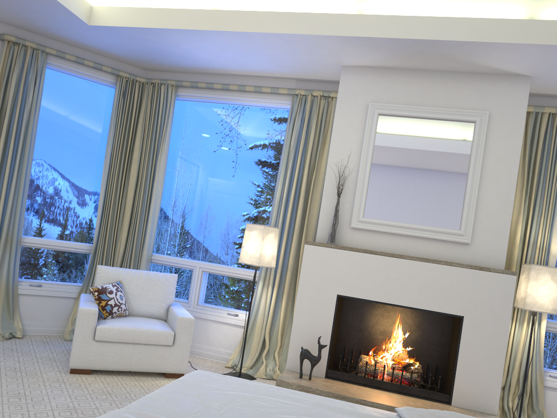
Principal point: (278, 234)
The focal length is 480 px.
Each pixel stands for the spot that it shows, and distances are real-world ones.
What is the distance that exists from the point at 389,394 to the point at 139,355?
1.76 m

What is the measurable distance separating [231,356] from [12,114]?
8.77ft

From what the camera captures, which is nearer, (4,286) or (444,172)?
(444,172)

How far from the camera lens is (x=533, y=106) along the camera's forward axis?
143 inches

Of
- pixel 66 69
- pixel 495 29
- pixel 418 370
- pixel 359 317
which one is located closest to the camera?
pixel 495 29

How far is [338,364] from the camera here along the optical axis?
152 inches

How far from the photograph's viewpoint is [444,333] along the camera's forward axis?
147 inches

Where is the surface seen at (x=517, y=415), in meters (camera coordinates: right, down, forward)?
(1.72, 1.30, 3.47)

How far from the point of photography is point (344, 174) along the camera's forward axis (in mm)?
3629

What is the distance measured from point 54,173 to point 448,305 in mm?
3411

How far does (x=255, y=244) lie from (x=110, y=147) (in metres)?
1.70

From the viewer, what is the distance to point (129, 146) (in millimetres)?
4411

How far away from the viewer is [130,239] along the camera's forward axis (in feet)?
14.4

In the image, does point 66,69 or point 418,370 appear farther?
point 66,69

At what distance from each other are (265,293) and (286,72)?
1850 mm

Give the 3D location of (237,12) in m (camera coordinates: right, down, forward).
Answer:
(-0.29, -1.56, 3.37)

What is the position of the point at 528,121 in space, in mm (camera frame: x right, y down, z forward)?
(1897, -859, 3656)

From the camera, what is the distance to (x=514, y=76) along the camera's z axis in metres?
3.39

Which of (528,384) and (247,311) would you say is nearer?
(528,384)

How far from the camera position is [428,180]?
3.47 meters

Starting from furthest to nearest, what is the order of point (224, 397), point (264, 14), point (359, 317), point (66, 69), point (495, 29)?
point (66, 69) > point (359, 317) > point (264, 14) > point (495, 29) > point (224, 397)

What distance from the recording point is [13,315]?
398 cm

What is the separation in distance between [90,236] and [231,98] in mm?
1793
